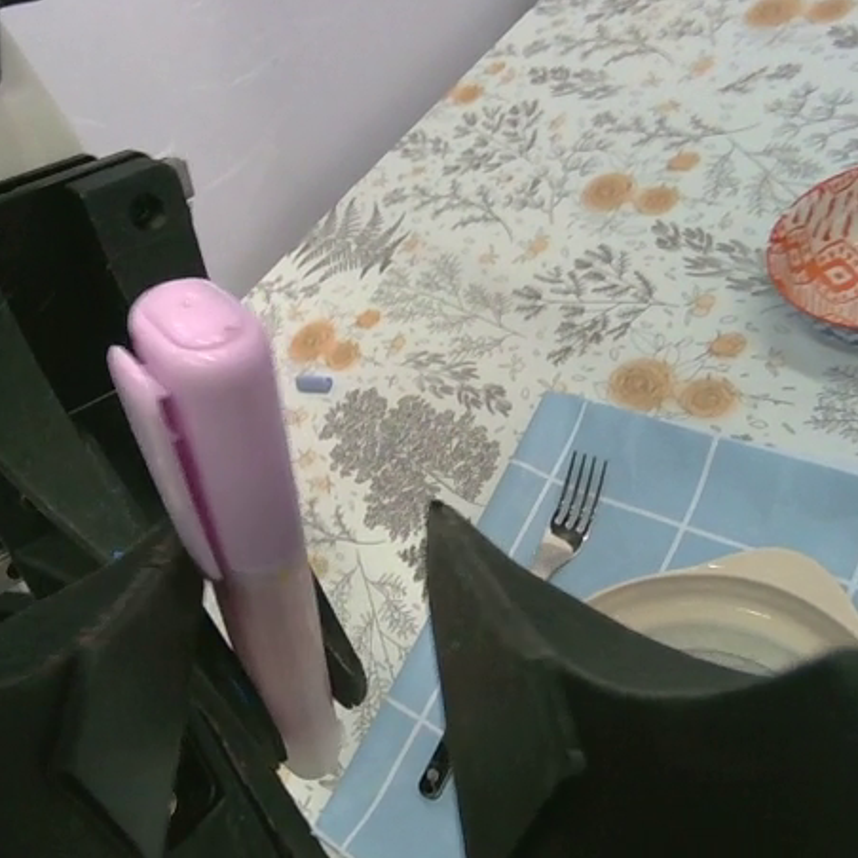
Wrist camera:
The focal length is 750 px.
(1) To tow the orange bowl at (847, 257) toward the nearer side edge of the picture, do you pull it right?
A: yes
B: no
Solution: A
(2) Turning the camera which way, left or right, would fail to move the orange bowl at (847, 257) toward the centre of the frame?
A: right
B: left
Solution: B
